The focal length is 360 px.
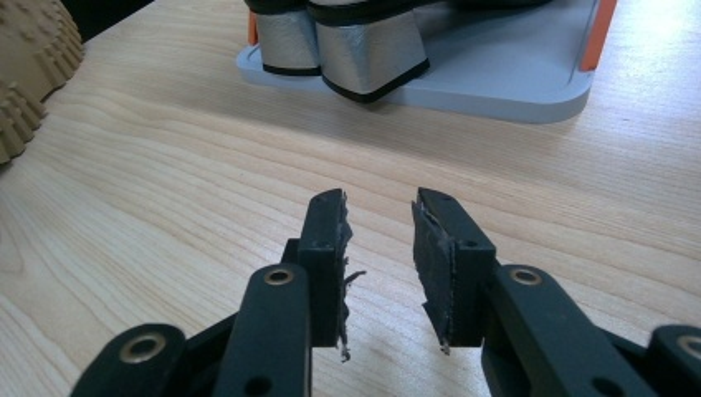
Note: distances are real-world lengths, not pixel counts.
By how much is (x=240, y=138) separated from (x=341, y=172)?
81 millimetres

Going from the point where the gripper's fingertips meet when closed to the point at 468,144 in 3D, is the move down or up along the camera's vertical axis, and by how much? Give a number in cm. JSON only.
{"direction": "up", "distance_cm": 3.3}

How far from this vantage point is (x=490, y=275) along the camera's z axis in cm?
7.2

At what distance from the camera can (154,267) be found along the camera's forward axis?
17.7cm

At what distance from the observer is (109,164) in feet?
0.81

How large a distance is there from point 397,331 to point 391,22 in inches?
5.74

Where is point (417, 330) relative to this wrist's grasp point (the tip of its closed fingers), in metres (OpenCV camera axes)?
(0.016, 0.041, 0.017)

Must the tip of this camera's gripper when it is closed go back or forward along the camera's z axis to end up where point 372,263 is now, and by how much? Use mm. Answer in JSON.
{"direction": "forward", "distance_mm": 38}

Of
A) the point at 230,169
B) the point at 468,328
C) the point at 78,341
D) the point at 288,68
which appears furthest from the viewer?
the point at 288,68

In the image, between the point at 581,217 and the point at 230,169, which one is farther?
the point at 230,169

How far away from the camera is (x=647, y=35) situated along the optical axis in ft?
0.67

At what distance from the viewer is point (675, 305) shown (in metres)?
0.12

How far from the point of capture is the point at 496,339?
0.228ft

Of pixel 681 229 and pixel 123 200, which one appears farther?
pixel 123 200

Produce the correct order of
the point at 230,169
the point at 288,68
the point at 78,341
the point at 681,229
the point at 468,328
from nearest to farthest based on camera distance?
the point at 468,328 < the point at 681,229 < the point at 78,341 < the point at 230,169 < the point at 288,68

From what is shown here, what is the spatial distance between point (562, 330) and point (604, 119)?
158 mm

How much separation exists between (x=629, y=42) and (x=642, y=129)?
7.6 centimetres

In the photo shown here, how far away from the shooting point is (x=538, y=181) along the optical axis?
15.9cm

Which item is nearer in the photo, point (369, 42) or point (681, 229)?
point (681, 229)

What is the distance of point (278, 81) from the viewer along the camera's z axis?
0.26 meters

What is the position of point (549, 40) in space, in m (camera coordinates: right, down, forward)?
(0.116, -0.092, 0.208)

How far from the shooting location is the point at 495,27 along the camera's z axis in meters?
0.23

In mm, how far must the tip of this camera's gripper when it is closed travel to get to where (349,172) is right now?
79

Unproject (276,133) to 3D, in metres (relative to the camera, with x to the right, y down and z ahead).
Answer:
(-0.045, -0.040, 0.225)

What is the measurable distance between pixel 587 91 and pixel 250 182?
0.18 meters

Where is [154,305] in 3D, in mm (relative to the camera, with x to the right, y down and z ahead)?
(-89, 49, 162)

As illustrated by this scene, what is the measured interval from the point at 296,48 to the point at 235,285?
0.485 feet
